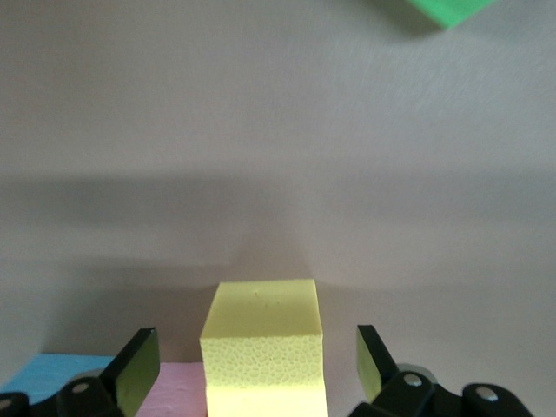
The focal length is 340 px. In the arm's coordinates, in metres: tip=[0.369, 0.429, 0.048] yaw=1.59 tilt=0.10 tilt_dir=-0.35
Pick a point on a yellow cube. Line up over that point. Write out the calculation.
Yellow cube: at (261, 338)
Going straight down, the gripper lands at: (257, 332)
Gap right in the picture ≈ 0.003 m
Gap up in the picture ≈ 0.005 m
Picture right, in the arm's axes = (cos(yaw), sin(yaw)) = (cos(1.59), sin(1.59)) = (-0.019, 1.000)
Picture up, in the arm's axes = (-sin(yaw), cos(yaw)) = (-1.000, -0.019)
Move = gap right × picture right + gap up × picture up = 0.003 × (-0.019, 1.000) + 0.005 × (-1.000, -0.019) = (-0.005, 0.003) m
New position = tip + move = (0.369, 0.429) + (-0.005, 0.003) = (0.364, 0.432) m
Length of the move = √((-0.005)² + 0.003²) = 0.006 m
Lined up already (within 0.02 m)? 0.006 < 0.02, so yes
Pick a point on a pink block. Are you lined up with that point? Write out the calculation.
Pink block: at (176, 394)
Going straight down, the gripper lands at: (257, 332)
Gap right in the picture ≈ -0.056 m
Gap up in the picture ≈ -0.068 m
Picture right, in the arm's axes = (cos(yaw), sin(yaw)) = (cos(1.59), sin(1.59)) = (-0.019, 1.000)
Picture up, in the arm's axes = (-sin(yaw), cos(yaw)) = (-1.000, -0.019)
Move = gap right × picture right + gap up × picture up = -0.056 × (-0.019, 1.000) + (-0.068) × (-1.000, -0.019) = (0.069, -0.055) m
New position = tip + move = (0.369, 0.429) + (0.069, -0.055) = (0.438, 0.374) m
Length of the move = √(0.069² + (-0.055)²) = 0.088 m
Lined up (within 0.02 m)? 0.088 ≥ 0.02, so no
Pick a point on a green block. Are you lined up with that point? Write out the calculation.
Green block: at (448, 13)
Going straight down, the gripper lands at: (257, 332)
Gap right in the picture ≈ 0.097 m
Gap up in the picture ≈ 0.154 m
Picture right, in the arm's axes = (cos(yaw), sin(yaw)) = (cos(1.59), sin(1.59)) = (-0.019, 1.000)
Picture up, in the arm's axes = (-sin(yaw), cos(yaw)) = (-1.000, -0.019)
Move = gap right × picture right + gap up × picture up = 0.097 × (-0.019, 1.000) + 0.154 × (-1.000, -0.019) = (-0.156, 0.094) m
New position = tip + move = (0.369, 0.429) + (-0.156, 0.094) = (0.213, 0.523) m
Length of the move = √((-0.156)² + 0.094²) = 0.182 m
Lined up (within 0.02 m)? 0.182 ≥ 0.02, so no
